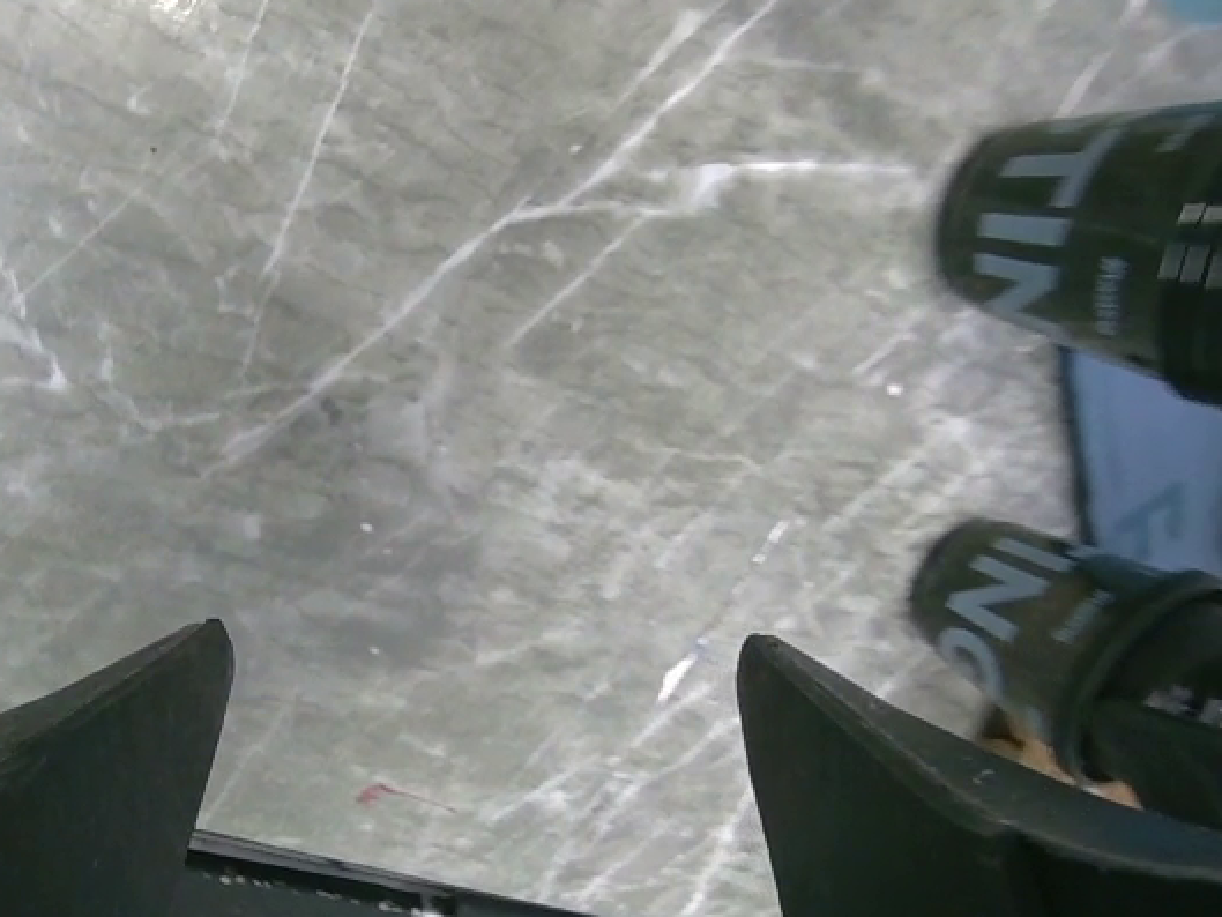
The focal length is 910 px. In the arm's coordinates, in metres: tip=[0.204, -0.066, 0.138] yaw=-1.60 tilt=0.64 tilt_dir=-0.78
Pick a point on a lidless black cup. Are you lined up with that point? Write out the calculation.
Lidless black cup: pixel (1052, 624)
Going straight down, the gripper lands at: (292, 427)
Error right in the image ≈ 0.251 m
Error up in the image ≈ -0.088 m
Image right, in the arm's axes = (cos(yaw), sin(yaw)) = (cos(-1.60), sin(-1.60)) = (-0.029, -1.000)
Image up, in the arm's axes = (-sin(yaw), cos(yaw)) = (1.000, -0.029)
Move = error right × image right + error up × image up = 0.251 × (-0.029, -1.000) + (-0.088) × (1.000, -0.029) = (-0.095, -0.248) m
Goal = tip + move = (0.204, -0.066) + (-0.095, -0.248) = (0.109, -0.314) m
Length of the move = √((-0.095)² + (-0.248)²) = 0.266 m
Lined up (within 0.02 m)? 0.266 ≥ 0.02, so no
